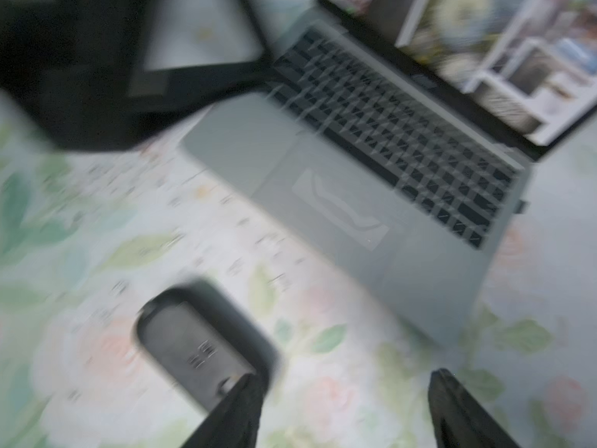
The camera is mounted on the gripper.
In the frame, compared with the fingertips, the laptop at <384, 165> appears higher.
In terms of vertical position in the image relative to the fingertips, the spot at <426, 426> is further down.
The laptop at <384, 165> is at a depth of 27.1 cm.
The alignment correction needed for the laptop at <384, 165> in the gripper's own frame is 4.7 cm to the right and 2.5 cm up.
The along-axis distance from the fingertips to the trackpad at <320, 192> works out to 18.5 cm.
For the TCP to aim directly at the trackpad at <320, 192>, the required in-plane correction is 1.9 cm to the left and 0.5 cm up.
